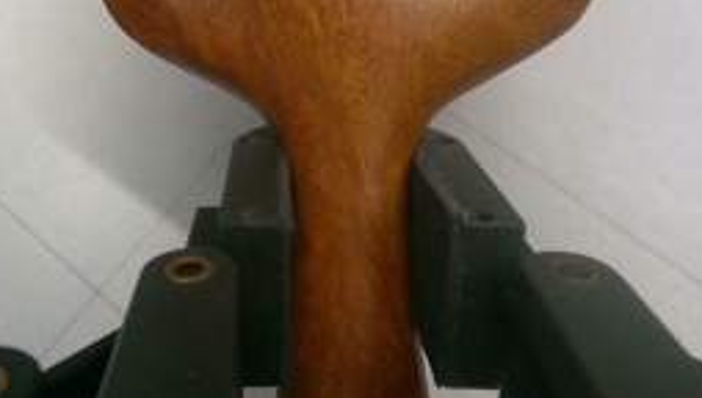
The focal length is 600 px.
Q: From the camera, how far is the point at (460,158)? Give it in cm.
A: 9.3
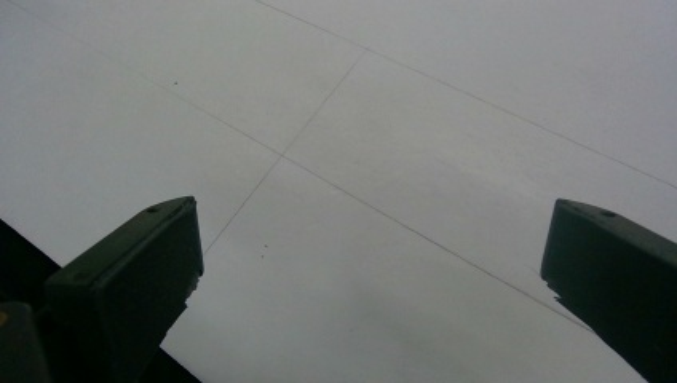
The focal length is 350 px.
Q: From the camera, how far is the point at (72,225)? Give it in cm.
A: 18.3
